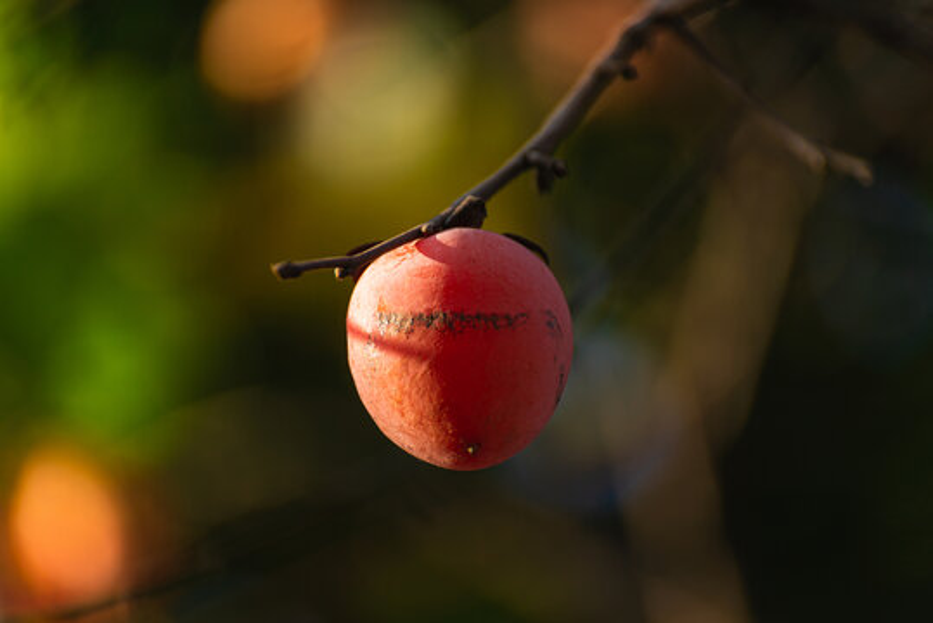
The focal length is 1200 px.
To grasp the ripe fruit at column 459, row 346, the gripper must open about 5.6 cm.
